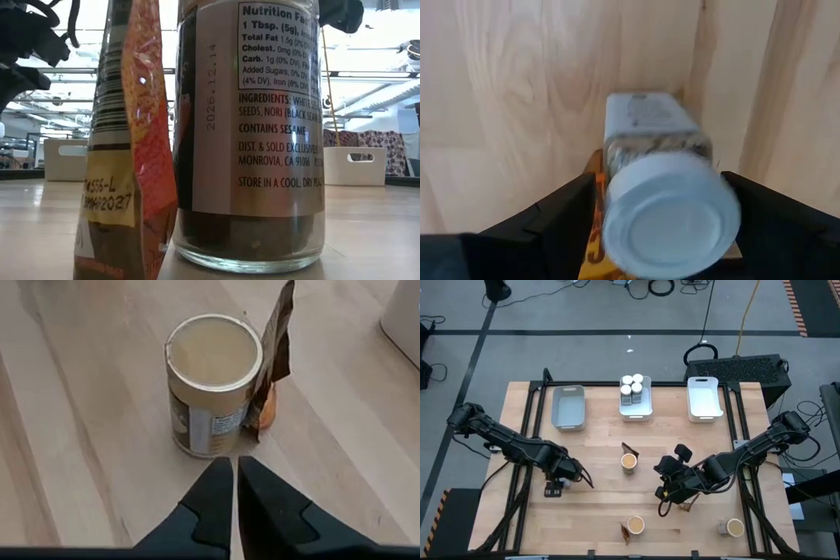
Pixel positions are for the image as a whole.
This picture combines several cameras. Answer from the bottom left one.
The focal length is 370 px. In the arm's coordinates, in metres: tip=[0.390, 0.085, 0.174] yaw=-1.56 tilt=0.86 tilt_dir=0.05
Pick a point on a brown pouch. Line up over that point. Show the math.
Brown pouch: at (276, 341)
Where the gripper would land: (224, 552)
Gap right in the picture ≈ 0.033 m
Gap up in the picture ≈ 0.109 m
Picture right, in the arm's axes = (cos(yaw), sin(yaw)) = (cos(-1.56), sin(-1.56)) = (0.011, -1.000)
Picture up, in the arm's axes = (-sin(yaw), cos(yaw)) = (1.000, 0.011)
Move = gap right * picture right + gap up * picture up = 0.033 * (0.011, -1.000) + 0.109 * (1.000, 0.011) = (0.109, -0.032) m
Target = tip + move = (0.390, 0.085) + (0.109, -0.032) = (0.499, 0.053) m
Length of the move = sqrt(0.109^2 + (-0.032)^2) = 0.114 m
Lined up to begin with (within 0.02 m)? 0.114 >= 0.02, so no
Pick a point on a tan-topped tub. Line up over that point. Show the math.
Tan-topped tub: at (213, 383)
Where the gripper would land: (224, 552)
Gap right in the picture ≈ -0.005 m
Gap up in the picture ≈ 0.078 m
Picture right, in the arm's axes = (cos(yaw), sin(yaw)) = (cos(-1.56), sin(-1.56)) = (0.011, -1.000)
Picture up, in the arm's axes = (-sin(yaw), cos(yaw)) = (1.000, 0.011)
Move = gap right * picture right + gap up * picture up = -0.005 * (0.011, -1.000) + 0.078 * (1.000, 0.011) = (0.078, 0.006) m
Target = tip + move = (0.390, 0.085) + (0.078, 0.006) = (0.468, 0.091) m
Length of the move = sqrt(0.078^2 + 0.006^2) = 0.078 m
Lined up to begin with (within 0.02 m)? 0.078 >= 0.02, so no
